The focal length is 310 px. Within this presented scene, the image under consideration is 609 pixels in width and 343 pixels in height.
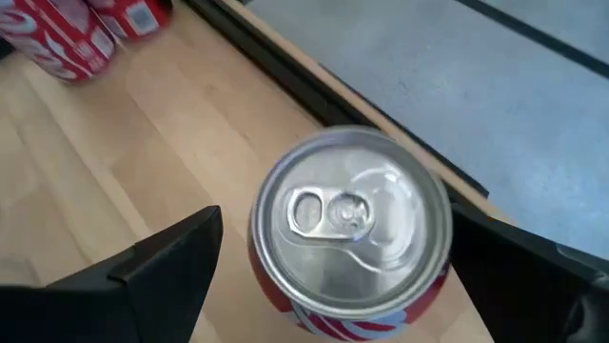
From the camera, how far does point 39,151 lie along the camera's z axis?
0.253 meters

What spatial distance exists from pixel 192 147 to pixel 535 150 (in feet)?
3.789

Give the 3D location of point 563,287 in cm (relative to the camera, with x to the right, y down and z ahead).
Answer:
(5.3, 2.4, 6.4)

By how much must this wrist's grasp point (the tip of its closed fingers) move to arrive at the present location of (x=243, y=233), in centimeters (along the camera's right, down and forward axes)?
(-5.3, 2.2, 10.0)

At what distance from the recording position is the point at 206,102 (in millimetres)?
255

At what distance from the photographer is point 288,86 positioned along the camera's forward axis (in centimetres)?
24.5

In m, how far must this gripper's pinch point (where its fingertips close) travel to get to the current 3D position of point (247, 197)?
0.121

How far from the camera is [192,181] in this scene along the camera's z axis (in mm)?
228

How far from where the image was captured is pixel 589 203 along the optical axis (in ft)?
3.089

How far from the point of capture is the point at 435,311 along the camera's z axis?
0.591 ft

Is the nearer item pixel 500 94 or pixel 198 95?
pixel 198 95

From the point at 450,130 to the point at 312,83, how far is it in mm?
984

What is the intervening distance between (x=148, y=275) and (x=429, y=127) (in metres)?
1.137

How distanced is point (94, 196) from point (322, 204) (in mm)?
219

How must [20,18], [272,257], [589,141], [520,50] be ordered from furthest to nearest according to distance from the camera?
[520,50]
[589,141]
[20,18]
[272,257]

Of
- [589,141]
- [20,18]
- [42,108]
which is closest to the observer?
[20,18]

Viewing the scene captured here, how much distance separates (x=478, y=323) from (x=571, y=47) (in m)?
1.438

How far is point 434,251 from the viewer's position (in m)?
0.080

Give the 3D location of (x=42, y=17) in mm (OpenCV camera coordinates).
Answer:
(-192, -113, 224)

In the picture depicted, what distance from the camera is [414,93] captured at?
114.5 cm

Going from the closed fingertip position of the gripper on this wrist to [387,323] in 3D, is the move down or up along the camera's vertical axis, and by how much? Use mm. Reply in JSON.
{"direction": "down", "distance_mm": 21}

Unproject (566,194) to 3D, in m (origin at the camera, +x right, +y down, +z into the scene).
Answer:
(0.815, 0.067, 0.959)

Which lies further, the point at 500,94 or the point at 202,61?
the point at 500,94

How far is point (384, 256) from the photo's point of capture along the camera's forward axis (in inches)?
3.16

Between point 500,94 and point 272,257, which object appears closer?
point 272,257

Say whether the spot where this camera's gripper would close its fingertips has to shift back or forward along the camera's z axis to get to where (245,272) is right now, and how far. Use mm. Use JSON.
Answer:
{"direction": "forward", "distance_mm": 90}

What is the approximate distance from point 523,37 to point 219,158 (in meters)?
1.423
